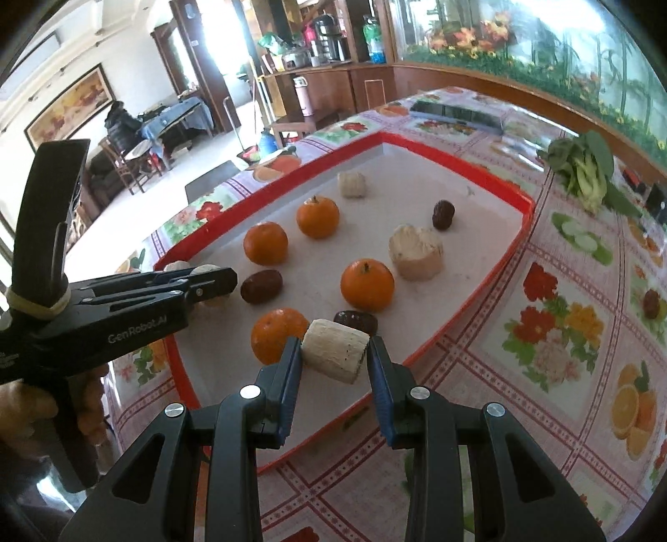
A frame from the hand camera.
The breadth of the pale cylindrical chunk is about 0.028 m.
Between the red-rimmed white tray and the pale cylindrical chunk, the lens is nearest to the pale cylindrical chunk.
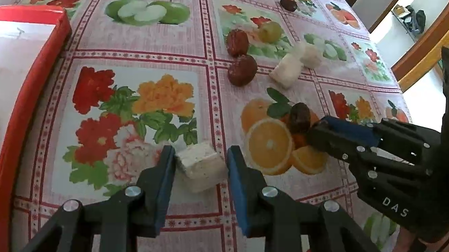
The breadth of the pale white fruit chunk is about 0.022 m.
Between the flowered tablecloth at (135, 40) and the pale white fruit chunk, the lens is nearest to the pale white fruit chunk.
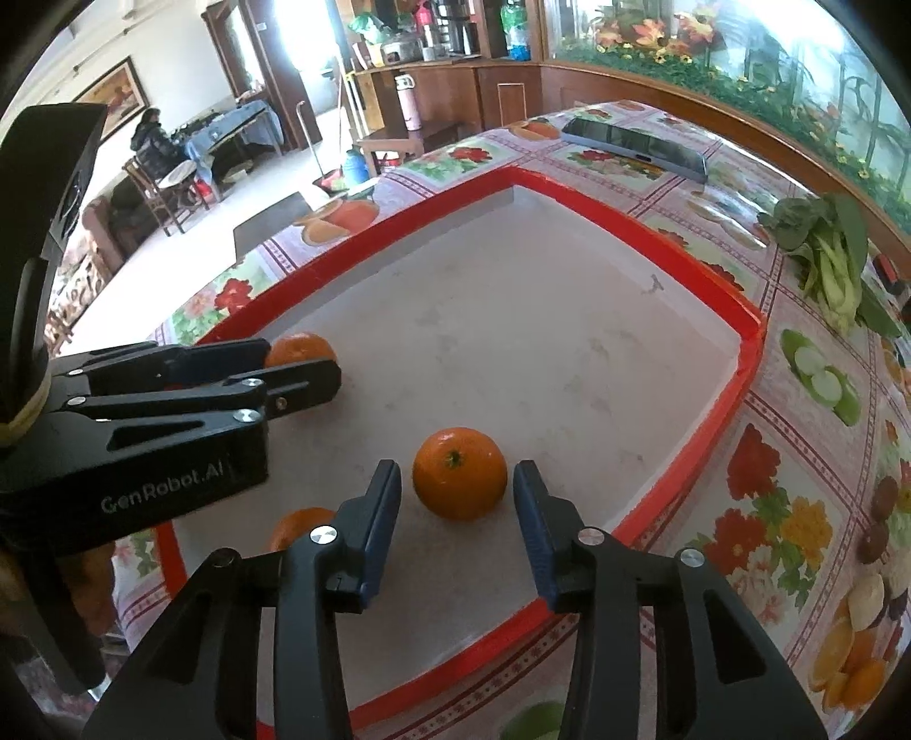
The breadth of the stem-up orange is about 0.033 m.
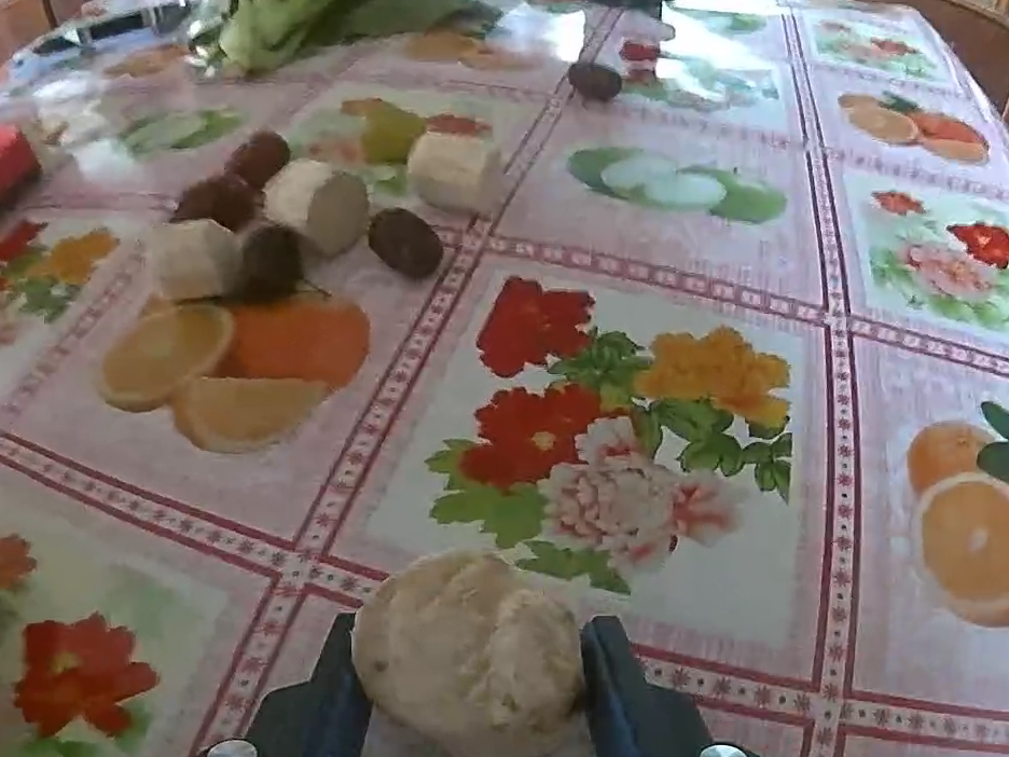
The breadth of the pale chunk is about 0.038 m.
